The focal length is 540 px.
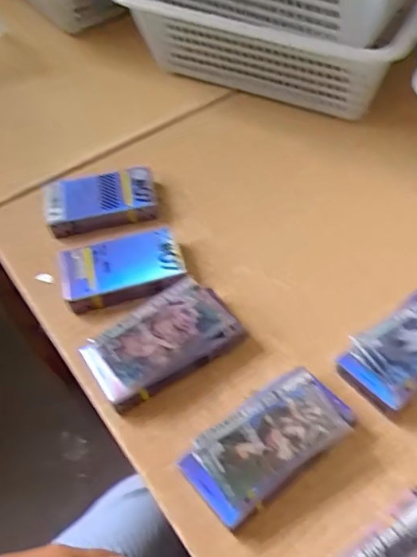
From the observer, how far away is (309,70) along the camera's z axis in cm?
61.0

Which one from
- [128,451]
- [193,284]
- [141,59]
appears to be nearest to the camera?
[128,451]

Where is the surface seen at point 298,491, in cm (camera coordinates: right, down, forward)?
(6.6, 15.5, 37.7)

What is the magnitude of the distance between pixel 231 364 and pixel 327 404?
3.66 inches

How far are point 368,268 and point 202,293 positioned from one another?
15.8cm

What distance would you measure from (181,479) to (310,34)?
0.47 m

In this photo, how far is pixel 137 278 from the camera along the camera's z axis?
50.2 centimetres

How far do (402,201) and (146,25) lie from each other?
37.2cm

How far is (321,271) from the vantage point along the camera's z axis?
0.50m

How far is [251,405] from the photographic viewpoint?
0.39m

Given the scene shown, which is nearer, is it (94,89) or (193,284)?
(193,284)

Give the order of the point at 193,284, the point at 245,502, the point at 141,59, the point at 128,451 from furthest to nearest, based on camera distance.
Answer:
the point at 141,59 > the point at 193,284 > the point at 128,451 > the point at 245,502

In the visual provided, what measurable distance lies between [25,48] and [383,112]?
0.52 meters

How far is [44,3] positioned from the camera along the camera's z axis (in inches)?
34.69

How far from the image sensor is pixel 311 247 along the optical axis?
0.53 meters

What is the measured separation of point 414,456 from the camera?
1.275 feet

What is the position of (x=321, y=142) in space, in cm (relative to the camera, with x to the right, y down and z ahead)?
(13.0, -15.5, 62.6)

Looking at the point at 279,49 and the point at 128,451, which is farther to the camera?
the point at 279,49

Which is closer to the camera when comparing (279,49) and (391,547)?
(391,547)

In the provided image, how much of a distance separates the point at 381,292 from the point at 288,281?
0.09 meters

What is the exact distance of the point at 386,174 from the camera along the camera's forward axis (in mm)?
569

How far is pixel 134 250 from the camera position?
0.52 metres

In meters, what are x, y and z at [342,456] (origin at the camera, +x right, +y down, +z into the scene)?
(0.100, 0.133, 0.388)
